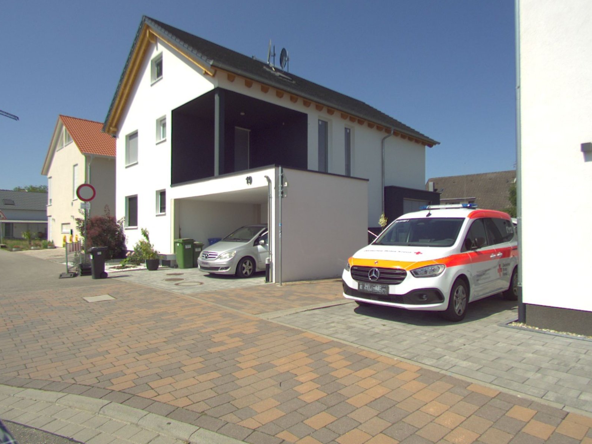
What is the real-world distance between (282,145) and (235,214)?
139 inches

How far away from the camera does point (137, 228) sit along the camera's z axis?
16442mm

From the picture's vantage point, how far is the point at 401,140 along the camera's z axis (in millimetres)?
20055

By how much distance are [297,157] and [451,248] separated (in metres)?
10.2

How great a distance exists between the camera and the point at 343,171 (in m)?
16.5

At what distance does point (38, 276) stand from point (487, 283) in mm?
13139

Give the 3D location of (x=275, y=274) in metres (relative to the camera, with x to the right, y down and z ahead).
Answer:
(-0.56, 1.33, 9.88)

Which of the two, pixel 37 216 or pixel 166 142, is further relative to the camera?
pixel 37 216

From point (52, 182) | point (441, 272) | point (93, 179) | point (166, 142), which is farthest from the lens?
point (52, 182)

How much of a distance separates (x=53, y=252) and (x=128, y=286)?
19.1m

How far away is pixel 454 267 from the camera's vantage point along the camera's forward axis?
5.61 metres

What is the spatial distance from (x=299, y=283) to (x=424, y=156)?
47.6ft

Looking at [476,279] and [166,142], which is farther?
[166,142]

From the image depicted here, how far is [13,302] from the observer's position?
7206mm

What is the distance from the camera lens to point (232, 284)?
9772 millimetres

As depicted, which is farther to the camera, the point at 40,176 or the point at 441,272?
the point at 40,176

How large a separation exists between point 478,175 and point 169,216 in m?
52.1

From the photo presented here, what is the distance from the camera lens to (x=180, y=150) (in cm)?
1448

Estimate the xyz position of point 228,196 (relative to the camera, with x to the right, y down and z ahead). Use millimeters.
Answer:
(-2278, -836, 12451)

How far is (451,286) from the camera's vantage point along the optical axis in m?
5.40

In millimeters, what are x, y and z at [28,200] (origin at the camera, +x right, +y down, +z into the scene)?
(-43956, -3468, 59627)

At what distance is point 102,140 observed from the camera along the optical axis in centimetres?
2483

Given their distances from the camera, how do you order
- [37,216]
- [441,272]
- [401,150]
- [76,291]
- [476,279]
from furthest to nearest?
[37,216], [401,150], [76,291], [476,279], [441,272]
